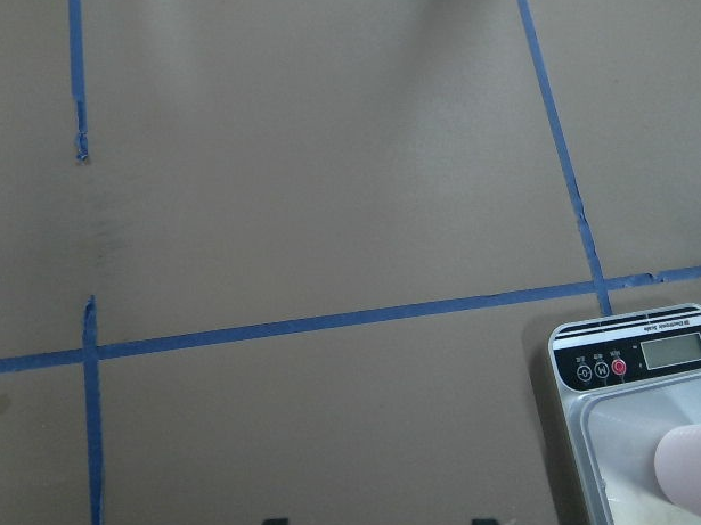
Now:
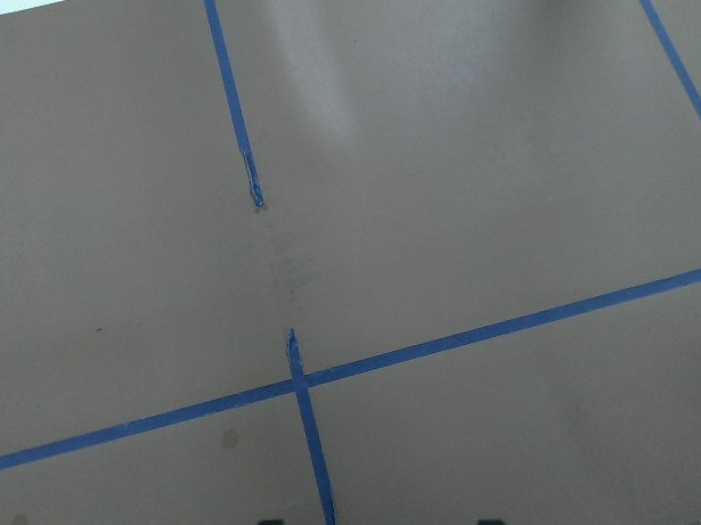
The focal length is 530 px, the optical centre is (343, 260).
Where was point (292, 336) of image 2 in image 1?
[91, 303]
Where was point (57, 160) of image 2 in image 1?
out of view
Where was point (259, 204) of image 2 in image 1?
[81, 157]
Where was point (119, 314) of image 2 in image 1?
out of view
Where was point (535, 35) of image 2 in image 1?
[411, 30]
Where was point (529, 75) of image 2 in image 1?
[397, 70]
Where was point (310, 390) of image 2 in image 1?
[100, 362]
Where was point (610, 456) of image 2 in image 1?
[400, 464]
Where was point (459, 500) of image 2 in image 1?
[238, 494]
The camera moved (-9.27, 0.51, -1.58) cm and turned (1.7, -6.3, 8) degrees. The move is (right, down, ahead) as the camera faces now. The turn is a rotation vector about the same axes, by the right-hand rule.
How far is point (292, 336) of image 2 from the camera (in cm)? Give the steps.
Match in image 1: (91, 303)
Lens distortion: small
Without the rotation = (91, 303) rotated by (-1.7, 6.3, -8) degrees = (167, 346)
Parallax in x = 167 - 292 = -125 px
Pixels from centre = 167 - 343 = -176 px
Depth = (focal length × move right - pixels from centre × move ahead) / parallax = (530 × (-9.27) - (-176) × (-1.58)) / (-125) = (-4913.1 - 278.08) / (-125) = -5191.18 / (-125) = 41.5 cm
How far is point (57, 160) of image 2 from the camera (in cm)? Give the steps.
Match in image 1: out of view, so can't triangulate
Depth by eye ≈ 45.8 cm
